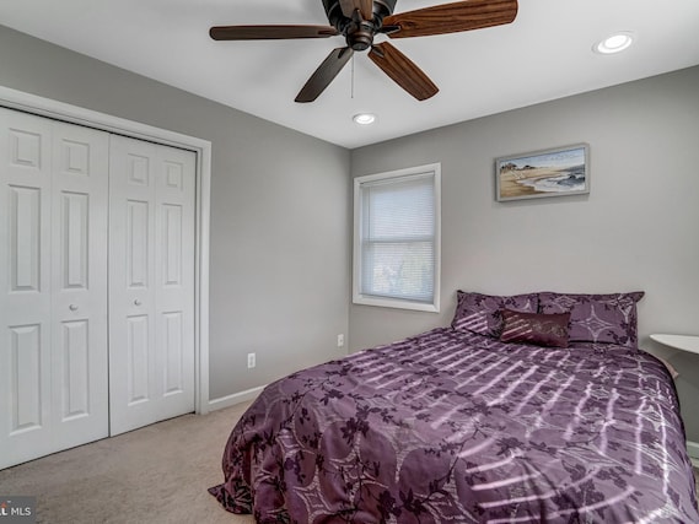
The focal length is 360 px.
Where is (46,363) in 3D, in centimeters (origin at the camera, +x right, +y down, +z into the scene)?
(-182, 61, 212)

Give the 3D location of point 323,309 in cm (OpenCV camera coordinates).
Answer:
(-28, 51, 383)

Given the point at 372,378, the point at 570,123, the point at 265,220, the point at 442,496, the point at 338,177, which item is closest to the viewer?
the point at 442,496

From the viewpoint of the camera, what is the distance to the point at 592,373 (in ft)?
5.98

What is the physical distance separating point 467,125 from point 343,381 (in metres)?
2.60

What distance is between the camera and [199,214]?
2797mm

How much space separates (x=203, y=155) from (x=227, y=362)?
5.55 ft

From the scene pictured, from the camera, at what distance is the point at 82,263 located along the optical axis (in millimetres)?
2269

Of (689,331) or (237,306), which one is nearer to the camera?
(689,331)

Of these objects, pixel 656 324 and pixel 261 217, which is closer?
pixel 656 324

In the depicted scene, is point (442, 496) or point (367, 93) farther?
point (367, 93)

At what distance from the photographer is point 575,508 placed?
90cm

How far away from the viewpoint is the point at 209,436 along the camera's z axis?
2457 millimetres

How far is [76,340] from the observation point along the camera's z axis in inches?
88.5

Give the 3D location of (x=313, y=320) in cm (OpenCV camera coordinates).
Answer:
(-37, 61, 372)

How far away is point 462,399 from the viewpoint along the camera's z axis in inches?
57.2

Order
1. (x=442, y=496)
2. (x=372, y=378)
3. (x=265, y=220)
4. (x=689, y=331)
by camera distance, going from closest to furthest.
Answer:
(x=442, y=496) → (x=372, y=378) → (x=689, y=331) → (x=265, y=220)

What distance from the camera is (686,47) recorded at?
2112 mm

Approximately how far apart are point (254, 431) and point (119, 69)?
95.9 inches

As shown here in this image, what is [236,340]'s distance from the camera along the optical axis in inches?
119

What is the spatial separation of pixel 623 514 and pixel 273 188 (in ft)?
10.1

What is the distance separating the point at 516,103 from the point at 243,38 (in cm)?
221

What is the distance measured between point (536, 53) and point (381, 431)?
229 centimetres
